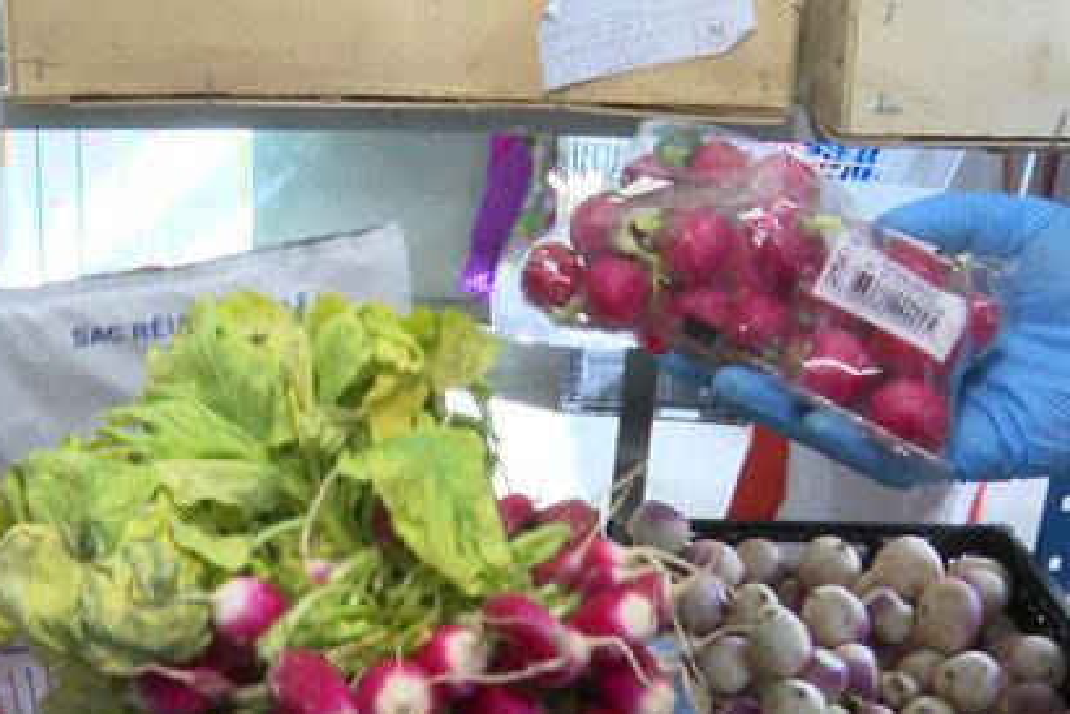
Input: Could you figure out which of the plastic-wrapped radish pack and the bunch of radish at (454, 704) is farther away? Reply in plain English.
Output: The plastic-wrapped radish pack is more distant.
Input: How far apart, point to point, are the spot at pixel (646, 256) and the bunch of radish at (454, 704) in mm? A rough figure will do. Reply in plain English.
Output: roughly 284mm
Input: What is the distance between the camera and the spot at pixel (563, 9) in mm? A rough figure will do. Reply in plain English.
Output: 994mm or so.
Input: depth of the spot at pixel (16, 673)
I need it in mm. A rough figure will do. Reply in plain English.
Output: The depth is 840mm.
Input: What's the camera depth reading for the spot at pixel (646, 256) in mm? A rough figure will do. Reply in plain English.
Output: I'd estimate 921mm.
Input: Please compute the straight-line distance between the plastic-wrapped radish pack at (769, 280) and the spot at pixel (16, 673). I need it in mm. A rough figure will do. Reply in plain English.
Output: It comes to 347mm.
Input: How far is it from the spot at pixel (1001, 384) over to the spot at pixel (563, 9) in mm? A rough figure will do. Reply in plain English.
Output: That's roughly 252mm.
